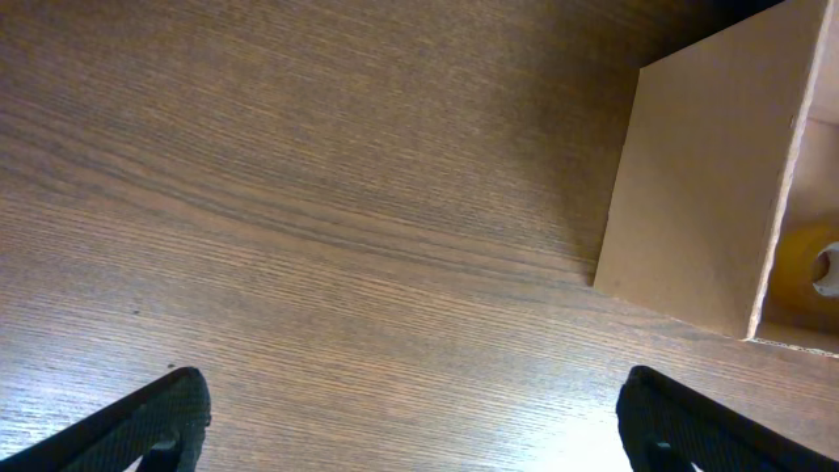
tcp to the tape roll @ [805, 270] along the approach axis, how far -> 15.9 centimetres
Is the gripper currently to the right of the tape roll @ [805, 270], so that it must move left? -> no
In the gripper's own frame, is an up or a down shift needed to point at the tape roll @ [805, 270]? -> down
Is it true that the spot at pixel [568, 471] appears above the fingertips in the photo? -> no
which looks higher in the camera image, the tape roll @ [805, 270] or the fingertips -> the tape roll @ [805, 270]
